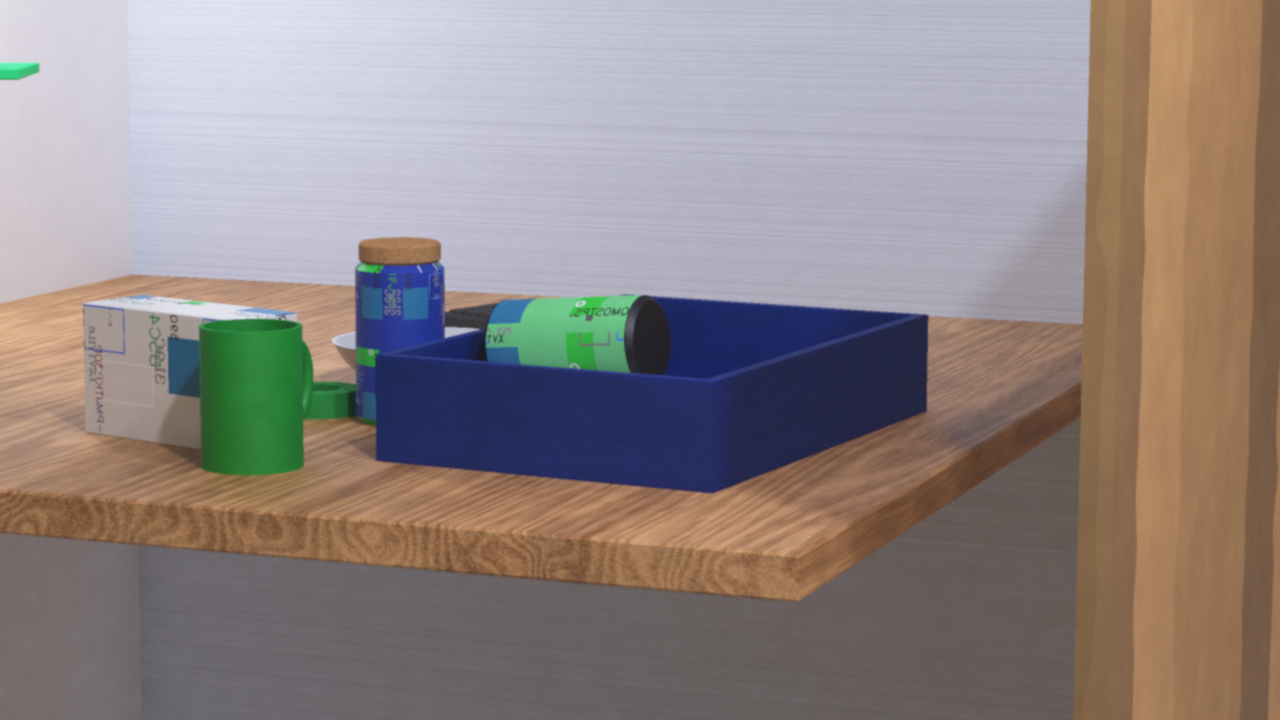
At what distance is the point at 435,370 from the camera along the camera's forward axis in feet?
7.231

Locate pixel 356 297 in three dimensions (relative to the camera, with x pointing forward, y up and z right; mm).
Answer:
(2377, 46, -210)

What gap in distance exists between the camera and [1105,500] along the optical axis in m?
1.844

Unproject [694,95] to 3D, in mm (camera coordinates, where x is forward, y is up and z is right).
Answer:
(3056, 252, 52)

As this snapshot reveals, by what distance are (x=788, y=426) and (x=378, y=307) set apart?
33.6 centimetres

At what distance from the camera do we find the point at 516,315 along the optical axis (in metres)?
2.291

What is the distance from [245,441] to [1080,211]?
1031 mm

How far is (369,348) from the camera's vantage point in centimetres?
236.7

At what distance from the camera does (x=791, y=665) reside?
3.099 meters

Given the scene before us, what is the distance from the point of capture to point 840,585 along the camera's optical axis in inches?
120.85

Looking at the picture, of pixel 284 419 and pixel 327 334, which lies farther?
pixel 327 334

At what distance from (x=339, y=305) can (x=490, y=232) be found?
0.181 m

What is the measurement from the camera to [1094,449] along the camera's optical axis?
184.2 cm

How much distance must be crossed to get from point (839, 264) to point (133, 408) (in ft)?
2.990

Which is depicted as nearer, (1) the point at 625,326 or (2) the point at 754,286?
(1) the point at 625,326

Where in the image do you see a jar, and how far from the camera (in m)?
[394,305], 2.355 m

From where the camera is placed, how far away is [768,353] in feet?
8.200
